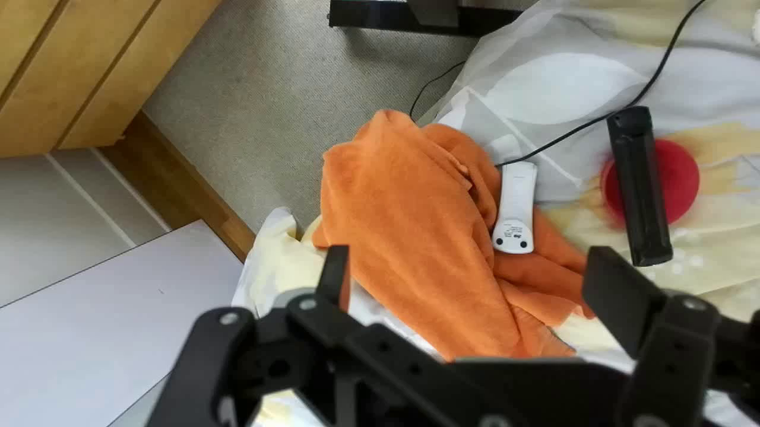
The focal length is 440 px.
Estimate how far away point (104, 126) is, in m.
1.410
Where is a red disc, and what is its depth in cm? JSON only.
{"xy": [680, 181], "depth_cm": 56.4}
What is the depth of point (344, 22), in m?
1.222
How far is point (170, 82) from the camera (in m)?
1.475
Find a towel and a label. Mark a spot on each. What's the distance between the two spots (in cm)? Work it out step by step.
Towel: at (409, 226), depth ~ 60.6 cm
Label: at (513, 231), depth ~ 61.6 cm
Offset in the image plane ~ 14.8 cm
Depth offset = 61.6 - 60.6 = 1.0 cm
Distance = sqrt(offset in the image plane**2 + depth offset**2) = sqrt(14.8**2 + 1.0**2) = 14.8 cm
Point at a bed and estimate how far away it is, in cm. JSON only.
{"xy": [570, 89], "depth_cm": 58.8}
